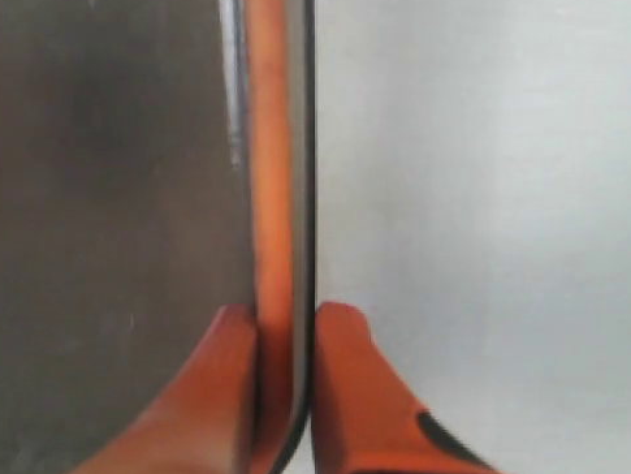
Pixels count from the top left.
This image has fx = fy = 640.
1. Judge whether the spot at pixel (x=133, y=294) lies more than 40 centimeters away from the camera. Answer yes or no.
No.
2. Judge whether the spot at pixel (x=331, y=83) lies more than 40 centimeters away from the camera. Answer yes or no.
No.
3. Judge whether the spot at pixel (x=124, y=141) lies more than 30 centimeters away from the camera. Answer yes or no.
No.
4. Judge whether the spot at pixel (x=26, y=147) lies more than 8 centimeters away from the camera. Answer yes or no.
Yes.
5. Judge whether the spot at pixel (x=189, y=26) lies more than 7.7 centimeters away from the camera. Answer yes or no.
Yes.
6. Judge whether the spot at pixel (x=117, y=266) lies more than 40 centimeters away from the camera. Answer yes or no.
No.
